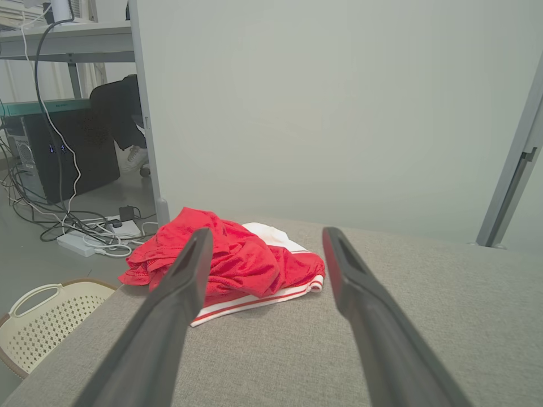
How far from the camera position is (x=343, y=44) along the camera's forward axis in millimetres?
665

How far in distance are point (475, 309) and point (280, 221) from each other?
335mm

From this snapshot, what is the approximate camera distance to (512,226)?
707 mm

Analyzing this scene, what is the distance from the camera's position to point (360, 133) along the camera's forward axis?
724 mm

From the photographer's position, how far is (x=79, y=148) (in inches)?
63.85

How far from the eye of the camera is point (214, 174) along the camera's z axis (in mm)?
882

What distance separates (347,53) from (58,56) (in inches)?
45.41

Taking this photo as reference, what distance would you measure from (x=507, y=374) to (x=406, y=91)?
0.613 metres

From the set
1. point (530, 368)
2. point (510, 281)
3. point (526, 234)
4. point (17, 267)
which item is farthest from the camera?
point (17, 267)

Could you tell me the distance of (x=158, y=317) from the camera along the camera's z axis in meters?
0.066

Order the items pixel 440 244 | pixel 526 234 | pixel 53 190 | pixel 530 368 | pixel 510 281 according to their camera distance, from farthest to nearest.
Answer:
pixel 53 190 > pixel 526 234 > pixel 440 244 > pixel 510 281 > pixel 530 368

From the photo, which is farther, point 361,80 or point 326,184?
point 326,184

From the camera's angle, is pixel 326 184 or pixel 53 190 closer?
pixel 326 184

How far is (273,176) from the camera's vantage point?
830 mm

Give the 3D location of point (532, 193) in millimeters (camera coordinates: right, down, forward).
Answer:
(653, -27, 667)

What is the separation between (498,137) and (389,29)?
0.359 m

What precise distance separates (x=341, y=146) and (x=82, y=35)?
855 millimetres

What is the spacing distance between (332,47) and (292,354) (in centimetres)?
67.7

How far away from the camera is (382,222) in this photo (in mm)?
788

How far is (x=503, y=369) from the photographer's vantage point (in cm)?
23.4

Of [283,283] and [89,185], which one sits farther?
[89,185]

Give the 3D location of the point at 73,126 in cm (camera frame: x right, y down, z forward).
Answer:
(-111.3, -43.4, 155.9)

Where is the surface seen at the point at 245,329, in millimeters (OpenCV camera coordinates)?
(-27, 132, 283)
